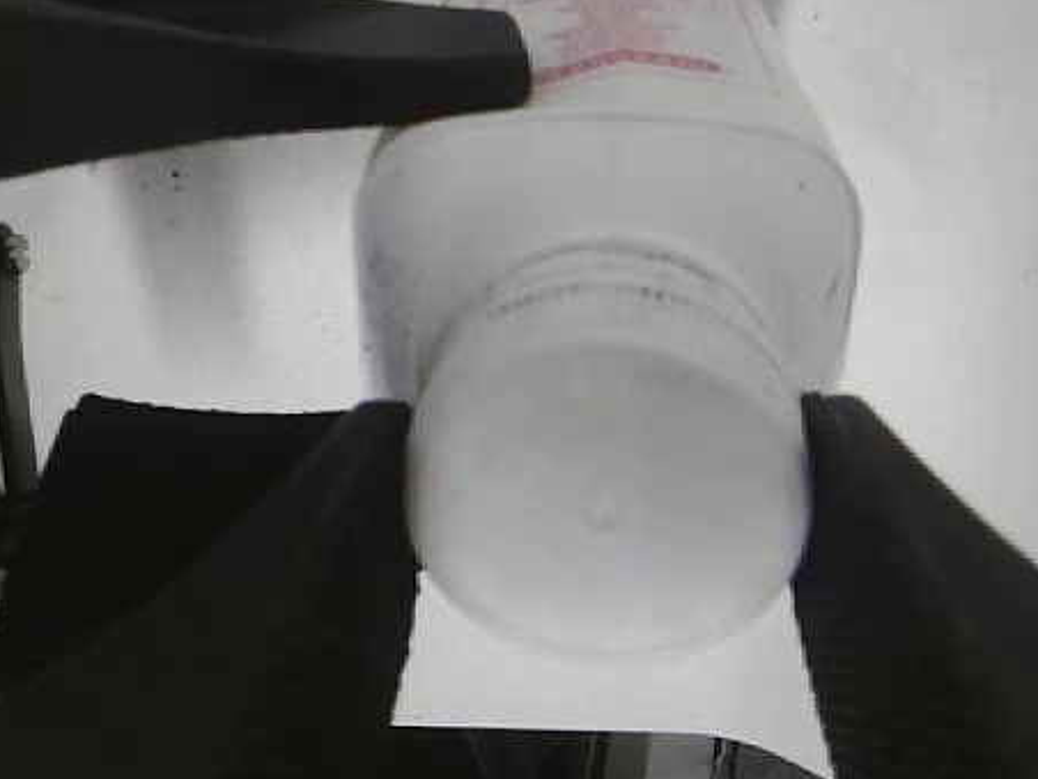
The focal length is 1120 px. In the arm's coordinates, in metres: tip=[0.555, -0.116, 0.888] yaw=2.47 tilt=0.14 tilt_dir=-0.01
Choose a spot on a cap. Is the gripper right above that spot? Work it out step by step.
Cap: pixel (605, 506)
Spot straight below the gripper: (610, 482)
Gap right in the picture ≈ 0.001 m
Gap up in the picture ≈ 0.011 m (measured parallel to the ground, though from here the point appears below the landing spot)
Picture right, in the arm's axes = (cos(yaw), sin(yaw)) = (cos(2.47), sin(2.47)) = (-0.783, 0.622)
Picture up, in the arm's axes = (-sin(yaw), cos(yaw)) = (-0.622, -0.783)
Move = gap right × picture right + gap up × picture up = 0.001 × (-0.783, 0.622) + 0.011 × (-0.622, -0.783) = (-0.008, -0.008) m
Goal = tip + move = (0.555, -0.116) + (-0.008, -0.008) = (0.547, -0.124) m
Length of the move = √((-0.008)² + (-0.008)²) = 0.011 m
Lined up (within 0.02 m)? 0.011 < 0.02, so yes
